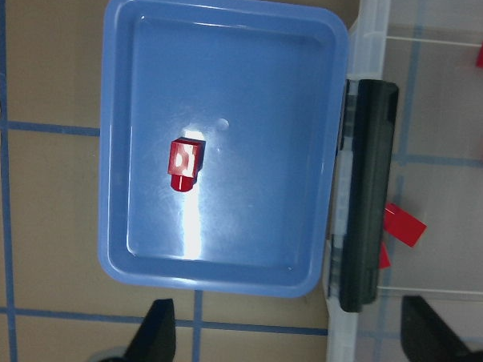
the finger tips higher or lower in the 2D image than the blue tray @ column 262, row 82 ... lower
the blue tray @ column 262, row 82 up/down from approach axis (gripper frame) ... up 5.1 inches
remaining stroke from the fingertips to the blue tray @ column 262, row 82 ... 10.7 inches
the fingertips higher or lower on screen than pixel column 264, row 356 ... higher
